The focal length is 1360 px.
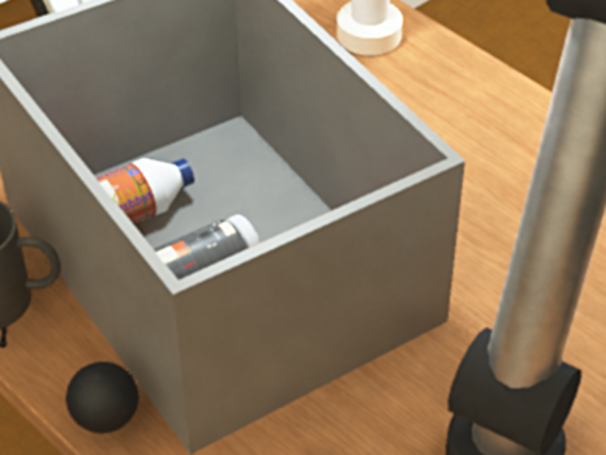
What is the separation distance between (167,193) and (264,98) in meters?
0.166

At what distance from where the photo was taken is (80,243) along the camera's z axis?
4.280 ft

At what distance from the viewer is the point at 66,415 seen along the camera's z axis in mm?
1301

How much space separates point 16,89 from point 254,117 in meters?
0.350

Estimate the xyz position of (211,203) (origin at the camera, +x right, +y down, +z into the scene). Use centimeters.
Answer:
(-10.0, -2.6, 150.3)

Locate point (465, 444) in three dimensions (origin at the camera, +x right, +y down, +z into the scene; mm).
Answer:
(147, 198, 1229)

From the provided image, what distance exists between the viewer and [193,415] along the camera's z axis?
4.040 feet

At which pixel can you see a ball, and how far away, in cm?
[102,398], 124.0 cm

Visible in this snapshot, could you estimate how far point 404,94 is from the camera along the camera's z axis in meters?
1.642

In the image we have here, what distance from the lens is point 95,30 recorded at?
1.414 meters

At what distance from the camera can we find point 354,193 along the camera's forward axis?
1.428 m

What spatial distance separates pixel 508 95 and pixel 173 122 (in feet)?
1.333

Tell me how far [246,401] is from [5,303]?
0.272m

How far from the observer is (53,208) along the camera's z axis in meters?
1.337

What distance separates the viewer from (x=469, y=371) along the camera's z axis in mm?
1164
